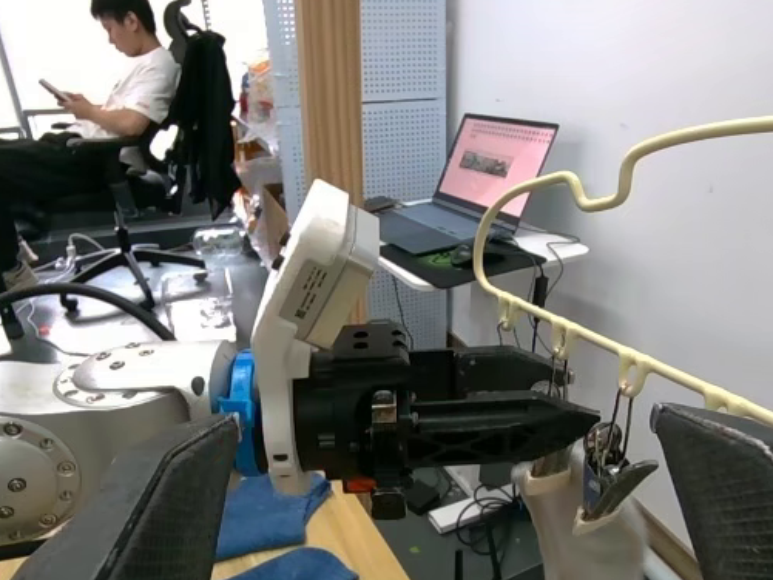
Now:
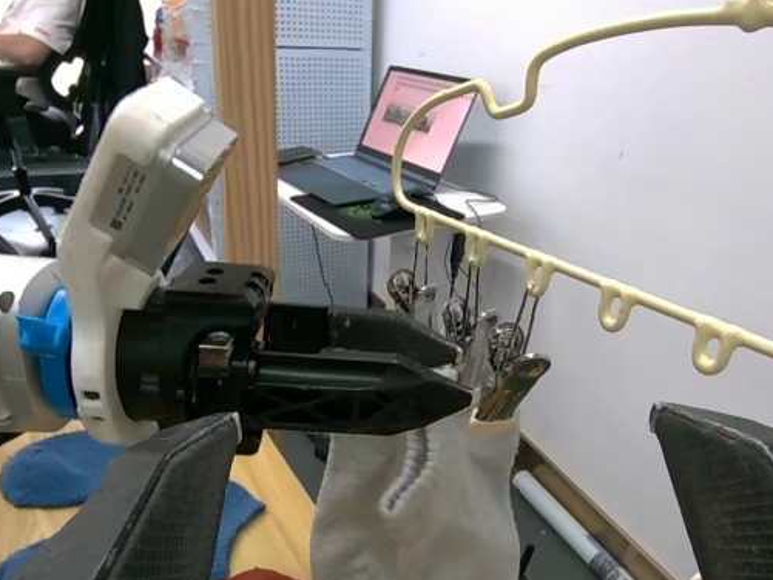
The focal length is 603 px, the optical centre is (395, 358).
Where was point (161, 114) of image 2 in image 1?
moved
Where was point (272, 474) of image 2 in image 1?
[363, 540]
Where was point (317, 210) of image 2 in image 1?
[397, 260]
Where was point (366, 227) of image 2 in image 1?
[446, 275]
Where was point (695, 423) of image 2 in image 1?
on the gripper
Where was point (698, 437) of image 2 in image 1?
on the gripper
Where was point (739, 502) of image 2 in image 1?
on the gripper
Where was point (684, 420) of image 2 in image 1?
on the gripper
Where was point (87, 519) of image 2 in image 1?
on the gripper
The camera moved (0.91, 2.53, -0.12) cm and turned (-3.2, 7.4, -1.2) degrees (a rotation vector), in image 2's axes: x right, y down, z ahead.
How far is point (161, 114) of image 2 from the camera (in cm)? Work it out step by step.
Match in image 1: it moved, so can't triangulate
Depth by eye ≈ 15.2 cm
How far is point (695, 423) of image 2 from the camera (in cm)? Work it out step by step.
Match in image 1: it moves with the camera, so can't triangulate
Depth by eye ≈ 9.4 cm
